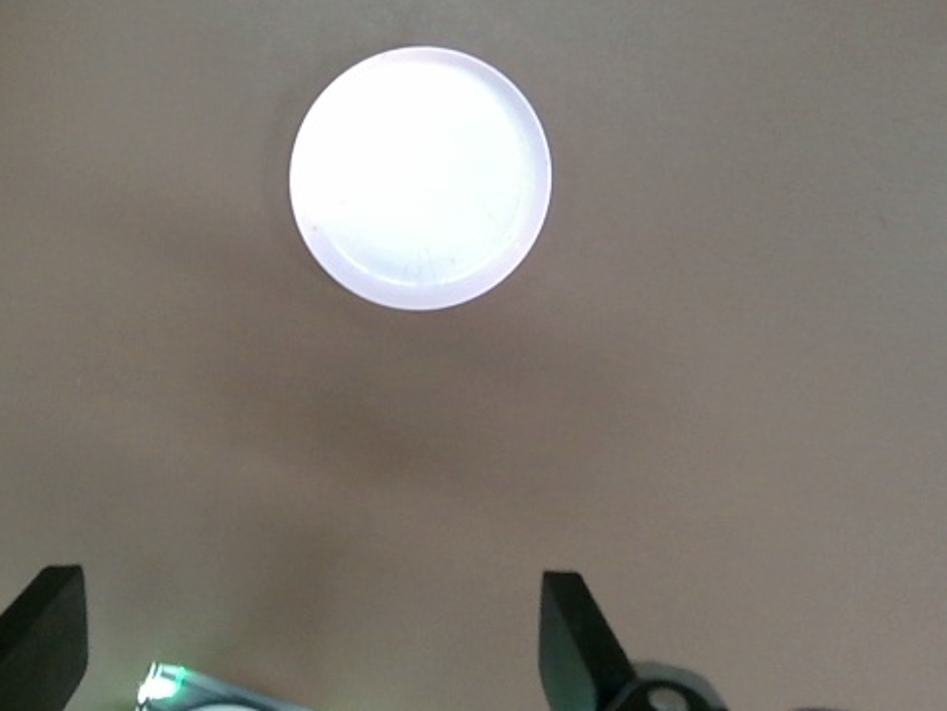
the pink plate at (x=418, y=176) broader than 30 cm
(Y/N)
N
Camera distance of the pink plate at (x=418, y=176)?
56.1 cm
